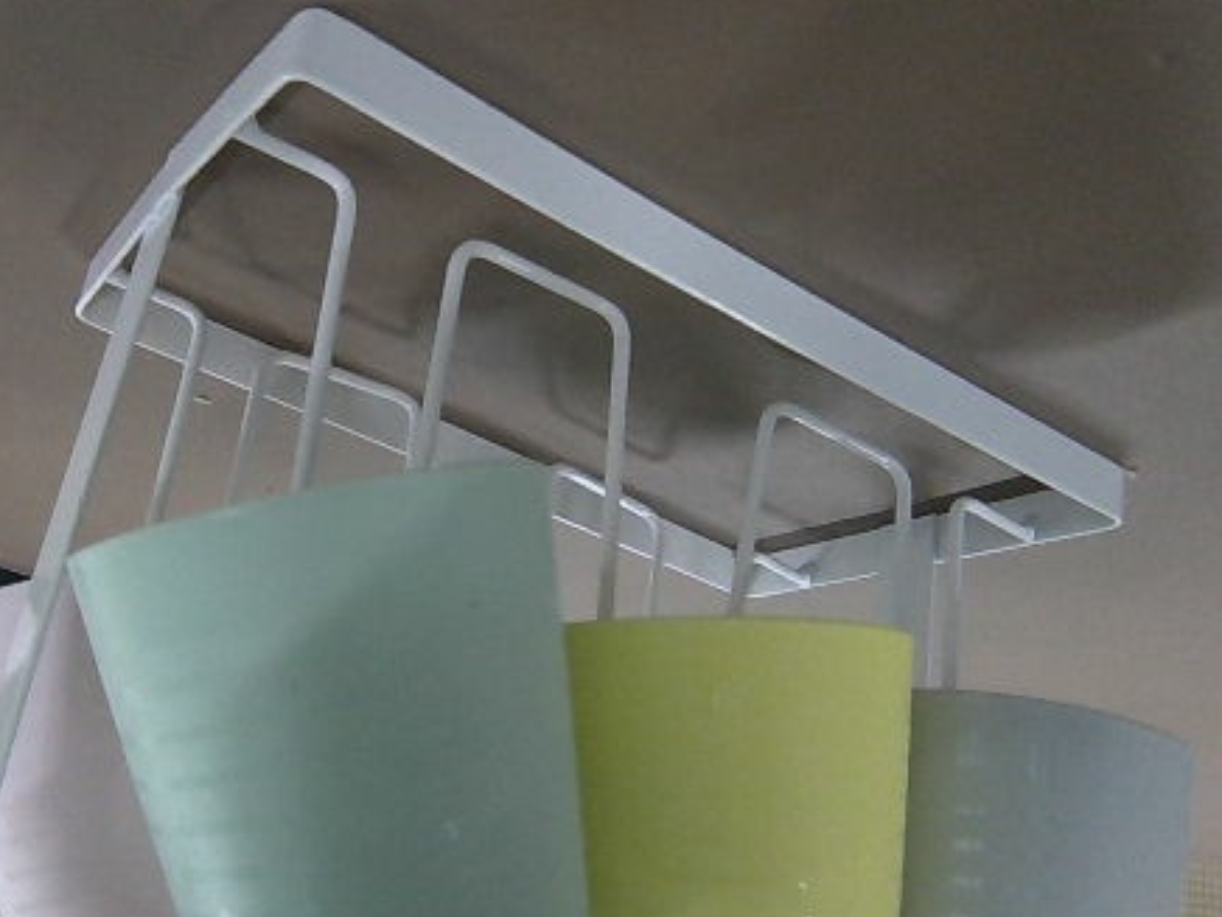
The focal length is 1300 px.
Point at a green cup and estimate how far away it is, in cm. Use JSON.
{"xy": [334, 671], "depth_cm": 17.1}
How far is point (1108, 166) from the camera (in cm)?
21.6
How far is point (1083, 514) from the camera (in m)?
0.322
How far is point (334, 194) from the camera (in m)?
0.270
